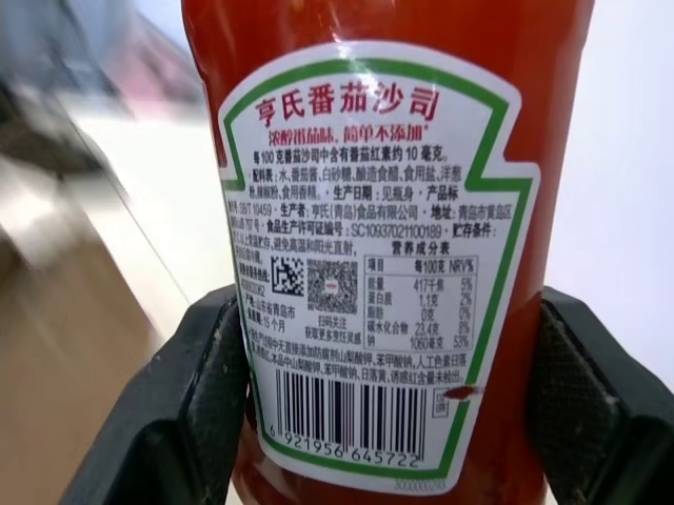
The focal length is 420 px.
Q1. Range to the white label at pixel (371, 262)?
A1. 5.9 centimetres

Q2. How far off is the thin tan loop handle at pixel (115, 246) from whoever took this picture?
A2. not in this picture

